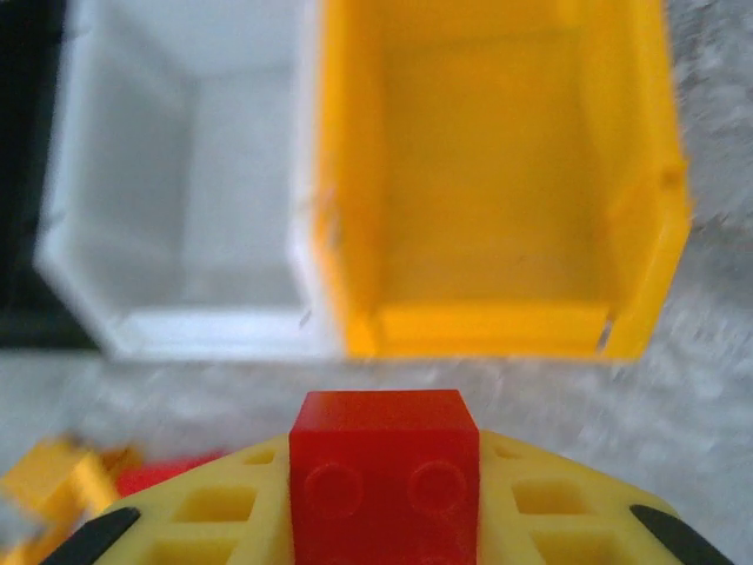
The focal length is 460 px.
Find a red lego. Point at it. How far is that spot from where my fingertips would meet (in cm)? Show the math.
Where the fingertips would meet: pixel (383, 457), depth ≈ 9.3 cm
Red lego: pixel (384, 465), depth ≈ 7.3 cm
Forward = object depth - fingertip depth = 7.3 - 9.3 = -2.0 cm
Right of the fingertips ≈ 0.0 cm
Down from the fingertips ≈ -0.7 cm
Total distance = √(forward² + right² + down²) = √((-2.0)² + 0.0² + (-0.7)²) = 2.1 cm
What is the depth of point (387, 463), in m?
0.073
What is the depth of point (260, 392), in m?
0.243
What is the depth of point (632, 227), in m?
0.163
